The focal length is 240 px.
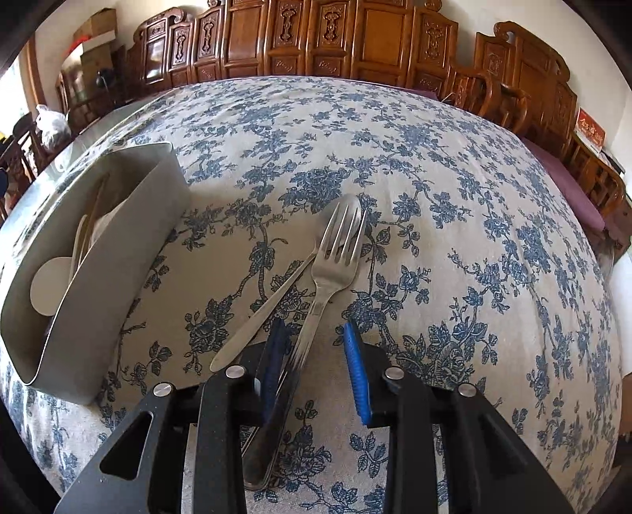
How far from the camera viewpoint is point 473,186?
0.219 meters

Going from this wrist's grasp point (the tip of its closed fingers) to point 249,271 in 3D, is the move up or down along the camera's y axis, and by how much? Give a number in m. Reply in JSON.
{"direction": "up", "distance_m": 0.034}

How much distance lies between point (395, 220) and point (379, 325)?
0.289ft

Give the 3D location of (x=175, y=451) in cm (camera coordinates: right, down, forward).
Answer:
(-3.9, 5.2, 4.5)

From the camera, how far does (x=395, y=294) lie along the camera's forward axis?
14.4 centimetres

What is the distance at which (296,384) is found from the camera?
0.113m

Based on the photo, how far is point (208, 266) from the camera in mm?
153

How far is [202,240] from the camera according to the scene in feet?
0.543

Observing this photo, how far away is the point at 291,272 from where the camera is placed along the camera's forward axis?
0.151 meters

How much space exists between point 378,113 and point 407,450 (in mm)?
405

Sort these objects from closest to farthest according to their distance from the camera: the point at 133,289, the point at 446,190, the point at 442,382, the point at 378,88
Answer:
the point at 442,382 < the point at 133,289 < the point at 446,190 < the point at 378,88

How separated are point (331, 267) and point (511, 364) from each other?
0.143 m

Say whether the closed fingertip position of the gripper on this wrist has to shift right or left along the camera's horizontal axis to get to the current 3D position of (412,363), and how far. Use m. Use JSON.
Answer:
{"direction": "right", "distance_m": 0.053}

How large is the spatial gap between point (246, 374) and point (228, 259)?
0.097m

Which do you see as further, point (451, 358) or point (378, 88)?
point (378, 88)

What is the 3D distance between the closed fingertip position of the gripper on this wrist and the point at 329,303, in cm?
2.0

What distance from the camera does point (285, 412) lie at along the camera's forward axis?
0.104m

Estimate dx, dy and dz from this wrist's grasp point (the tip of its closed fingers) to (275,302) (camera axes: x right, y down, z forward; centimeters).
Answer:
(-2.4, -1.6, 0.9)

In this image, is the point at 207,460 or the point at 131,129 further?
the point at 131,129

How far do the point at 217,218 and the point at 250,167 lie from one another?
7.0cm

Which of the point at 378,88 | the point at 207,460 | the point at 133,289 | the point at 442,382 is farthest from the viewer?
the point at 378,88

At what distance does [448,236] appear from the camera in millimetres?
173

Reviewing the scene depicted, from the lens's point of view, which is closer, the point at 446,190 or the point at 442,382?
the point at 442,382

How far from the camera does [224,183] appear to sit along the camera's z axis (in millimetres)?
204

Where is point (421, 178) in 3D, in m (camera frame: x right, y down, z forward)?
(0.107, -0.089, 0.217)

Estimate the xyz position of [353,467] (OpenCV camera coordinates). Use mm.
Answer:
(19, 98, 88)

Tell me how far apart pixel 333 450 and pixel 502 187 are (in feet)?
1.065
